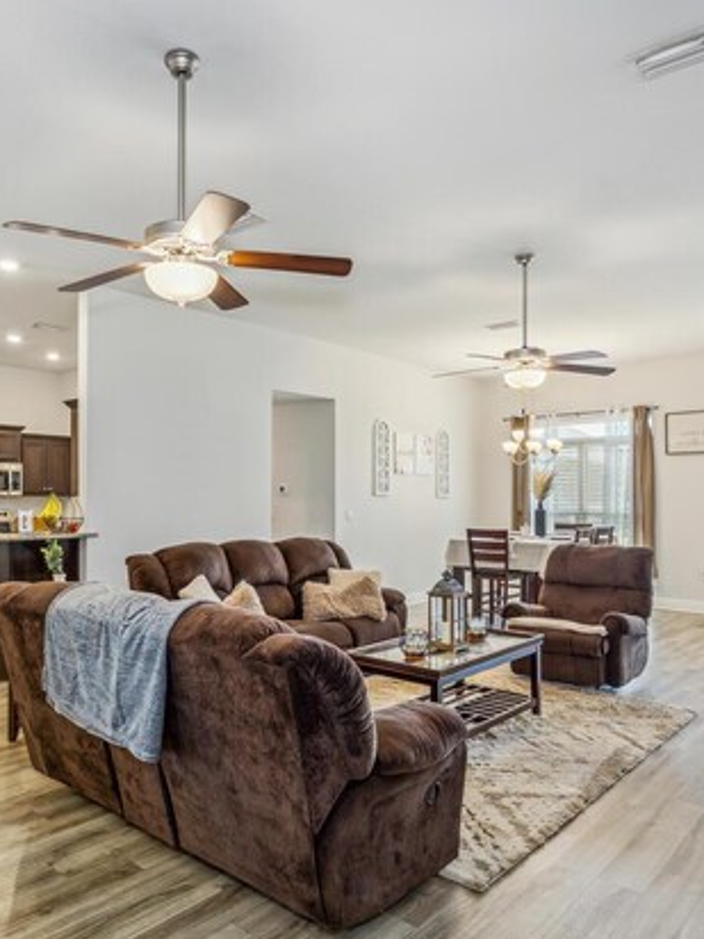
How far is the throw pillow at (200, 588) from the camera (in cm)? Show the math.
Endpoints: (177, 594), (222, 598)
True size ≈ 30.6 cm
Size in the image = √((222 − 177)² + (598 − 594)²) = 45 px
Focal length ≈ 730 px
Distance = focal length × true size ÷ size in the image = 730 × 30.6 ÷ 45 = 496.4 cm
